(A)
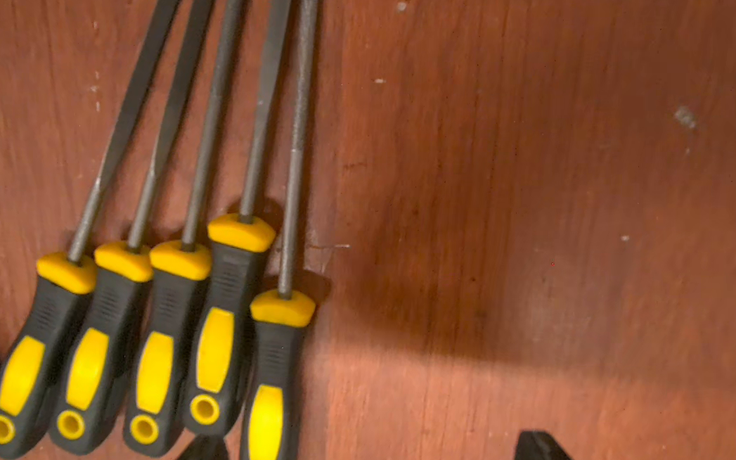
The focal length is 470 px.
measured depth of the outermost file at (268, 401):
137 millimetres
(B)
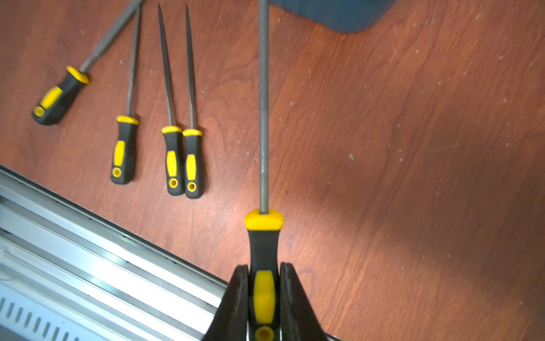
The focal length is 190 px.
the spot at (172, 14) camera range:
184 millimetres
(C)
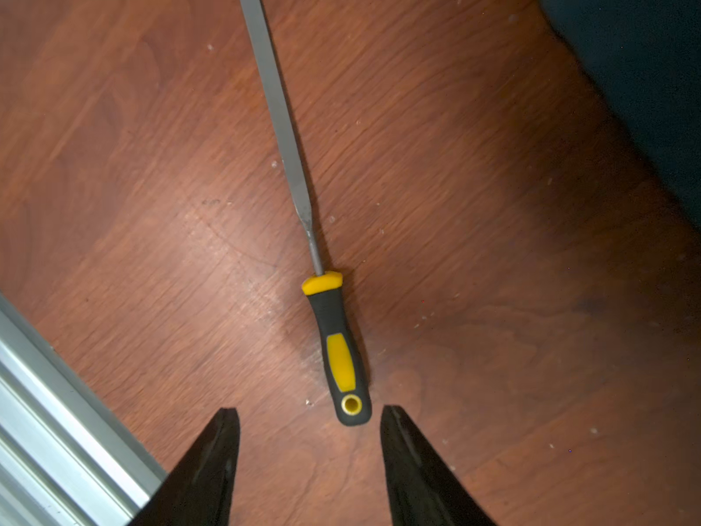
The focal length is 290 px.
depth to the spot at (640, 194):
124 millimetres
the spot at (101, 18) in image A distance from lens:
128 millimetres
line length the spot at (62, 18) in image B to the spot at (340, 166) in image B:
308 millimetres
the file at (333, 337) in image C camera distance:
125 millimetres
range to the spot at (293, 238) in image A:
134 millimetres
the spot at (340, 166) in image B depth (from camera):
192 millimetres
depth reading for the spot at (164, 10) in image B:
184 millimetres
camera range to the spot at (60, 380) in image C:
136 millimetres
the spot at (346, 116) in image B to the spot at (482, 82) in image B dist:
131 millimetres
